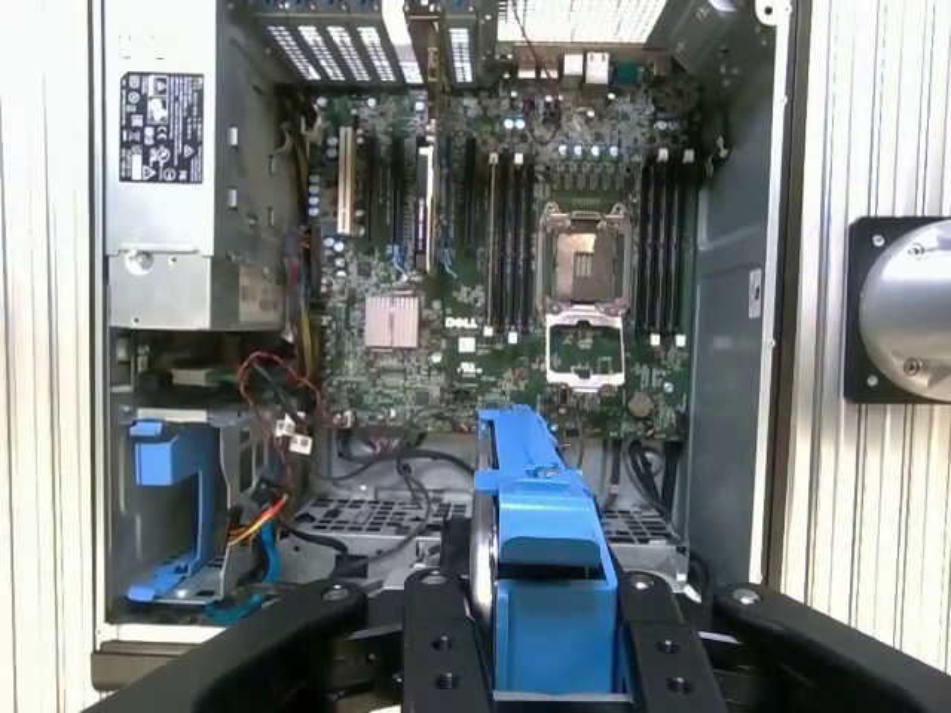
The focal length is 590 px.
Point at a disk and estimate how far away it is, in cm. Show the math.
Pixel: (543, 519)
Edge pixels: (470, 565), (610, 547)
Size in the image = sqrt((610 - 470)^2 + (565 - 547)^2) = 141 px
True size ≈ 2.7 cm
Depth = focal length * true size / size in the image = 590 * 2.7 / 141 = 11.3 cm
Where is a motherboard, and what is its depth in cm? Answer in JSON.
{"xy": [505, 253], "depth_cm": 48.6}
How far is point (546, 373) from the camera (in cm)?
49.4
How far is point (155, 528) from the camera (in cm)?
41.2
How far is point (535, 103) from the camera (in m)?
0.478
